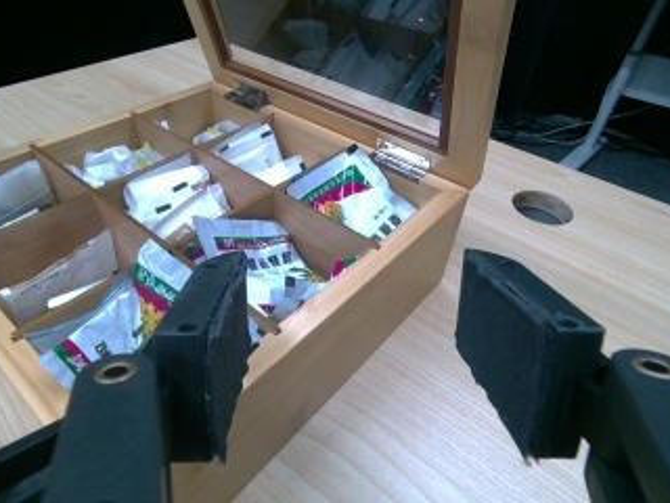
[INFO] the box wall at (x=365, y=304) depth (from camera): 21.6 cm
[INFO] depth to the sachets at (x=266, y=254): 23.9 cm
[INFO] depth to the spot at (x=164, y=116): 33.0 cm
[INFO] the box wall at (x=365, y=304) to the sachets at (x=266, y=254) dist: 6.0 cm
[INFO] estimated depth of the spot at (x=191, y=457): 7.2 cm
